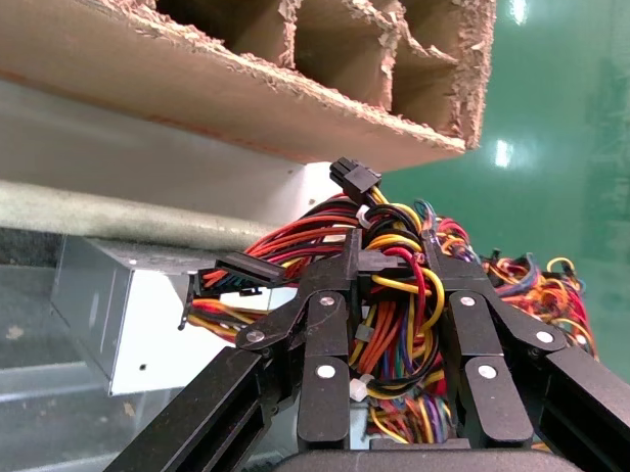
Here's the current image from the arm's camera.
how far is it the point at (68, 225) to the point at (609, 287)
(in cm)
Roughly 283.0 cm in a straight line.

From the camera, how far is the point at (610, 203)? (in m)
About 2.403 m from the camera.

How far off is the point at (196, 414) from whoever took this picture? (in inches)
Estimated at 3.2 in.

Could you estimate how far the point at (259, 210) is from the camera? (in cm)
Close to 48.5 cm.

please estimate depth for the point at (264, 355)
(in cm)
That's 9.7 cm.

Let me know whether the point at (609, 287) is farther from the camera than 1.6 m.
Yes.

